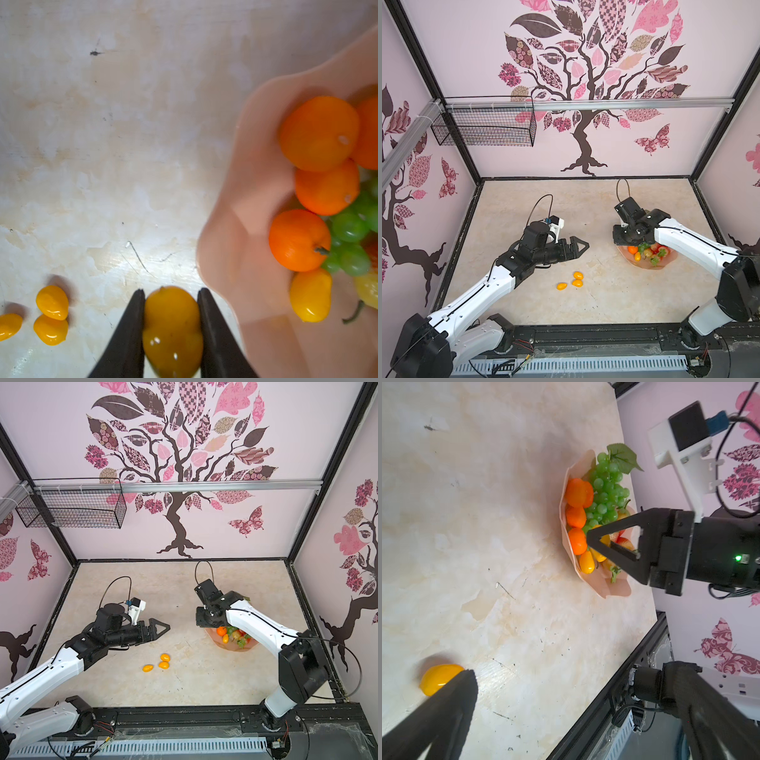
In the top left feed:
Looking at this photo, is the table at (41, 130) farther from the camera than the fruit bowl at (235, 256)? Yes.
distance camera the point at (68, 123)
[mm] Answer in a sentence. Seen from the camera, the point at (68, 123) lies at a depth of 209 millimeters.
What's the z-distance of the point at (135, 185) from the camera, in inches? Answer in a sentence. The estimated depth of the point at (135, 185) from the camera is 8.2 inches.
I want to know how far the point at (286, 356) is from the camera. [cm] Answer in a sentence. From the viewpoint of this photo, the point at (286, 356) is 16.5 centimeters away.
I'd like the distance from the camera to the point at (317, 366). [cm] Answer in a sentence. The estimated depth of the point at (317, 366) from the camera is 16.8 centimeters.
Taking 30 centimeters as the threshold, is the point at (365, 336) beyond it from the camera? No.
